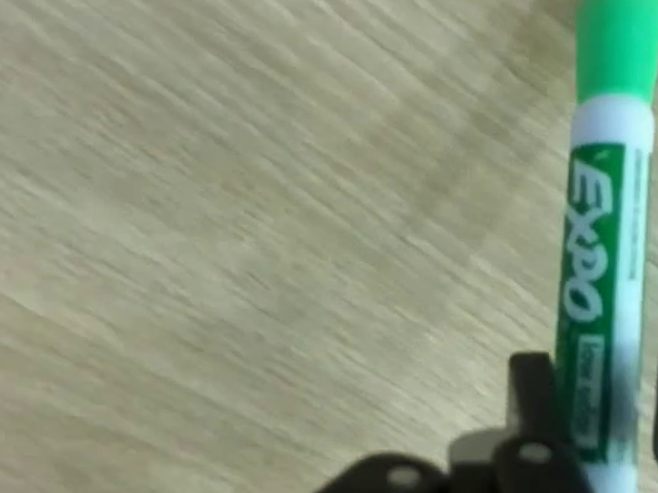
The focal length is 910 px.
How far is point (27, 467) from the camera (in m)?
0.251
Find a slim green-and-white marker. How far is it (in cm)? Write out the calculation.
Pixel: (620, 11)
Endpoints: (562, 249), (644, 254)
Apparent span = sqrt((644 - 562)^2 + (254 - 249)^2) = 82 px
True span: about 1.5 cm
Depth = focal length * true span / apparent span = 910 * 1.5 / 82 = 16.6 cm
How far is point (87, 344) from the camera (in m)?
0.232
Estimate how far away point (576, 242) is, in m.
0.169
